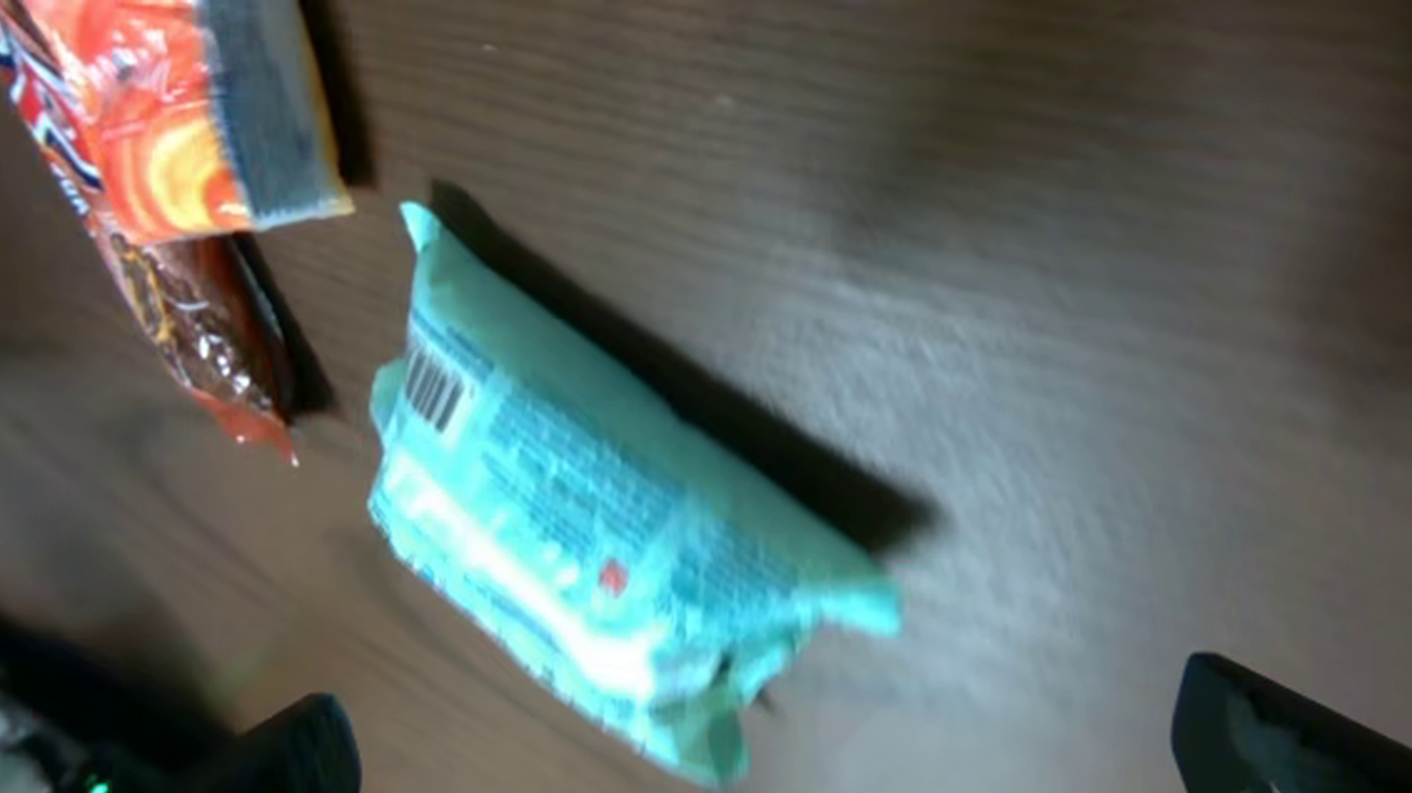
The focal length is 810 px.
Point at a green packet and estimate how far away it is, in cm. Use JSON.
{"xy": [642, 569], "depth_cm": 14.7}
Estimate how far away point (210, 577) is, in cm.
29.5
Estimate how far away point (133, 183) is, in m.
0.16
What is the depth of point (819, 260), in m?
0.14
